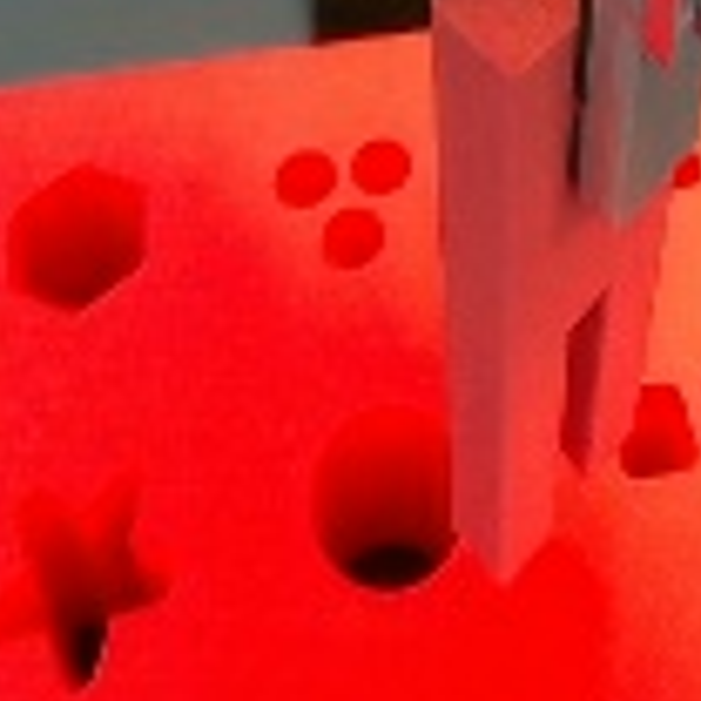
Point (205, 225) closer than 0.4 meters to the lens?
Yes.
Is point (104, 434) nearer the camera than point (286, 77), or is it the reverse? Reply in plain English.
Point (104, 434) is nearer.
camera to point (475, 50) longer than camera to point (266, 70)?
No.
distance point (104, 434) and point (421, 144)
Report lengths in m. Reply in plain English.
Estimated: 0.10 meters.
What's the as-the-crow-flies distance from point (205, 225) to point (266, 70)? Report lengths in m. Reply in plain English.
Roughly 0.04 meters.
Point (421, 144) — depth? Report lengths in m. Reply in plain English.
I'd estimate 0.28 meters.
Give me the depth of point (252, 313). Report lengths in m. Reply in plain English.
Maybe 0.26 meters.
